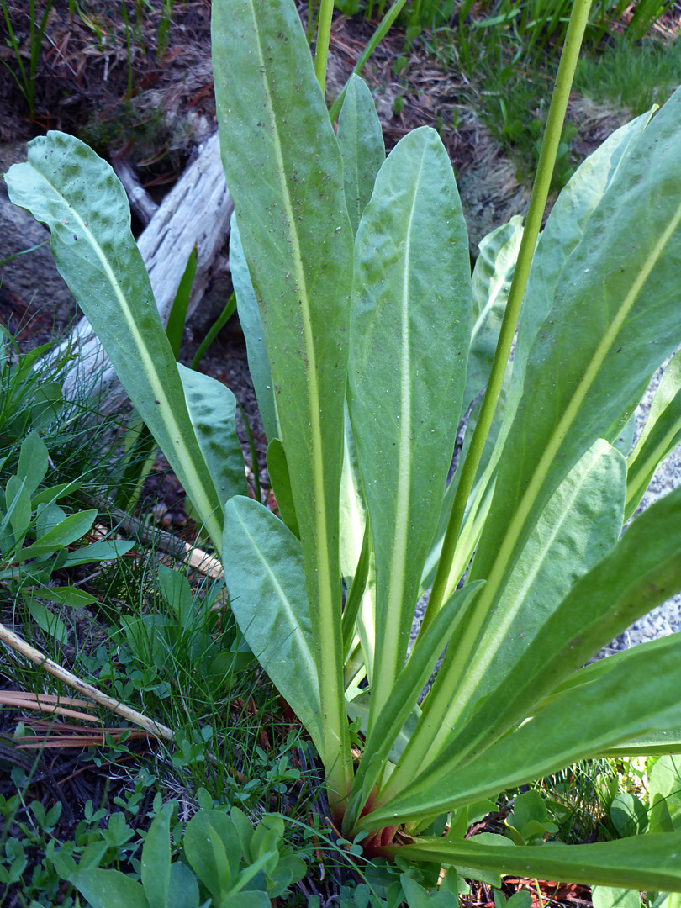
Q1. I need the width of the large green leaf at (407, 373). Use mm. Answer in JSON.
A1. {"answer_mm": 57}

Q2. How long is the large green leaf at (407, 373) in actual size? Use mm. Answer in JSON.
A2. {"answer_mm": 296}

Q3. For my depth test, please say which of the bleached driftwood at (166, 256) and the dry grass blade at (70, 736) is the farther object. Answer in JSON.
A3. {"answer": "bleached driftwood"}

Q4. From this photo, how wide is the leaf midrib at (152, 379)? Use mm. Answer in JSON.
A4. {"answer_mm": 5}

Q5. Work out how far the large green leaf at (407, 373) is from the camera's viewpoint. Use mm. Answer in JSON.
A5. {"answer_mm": 460}

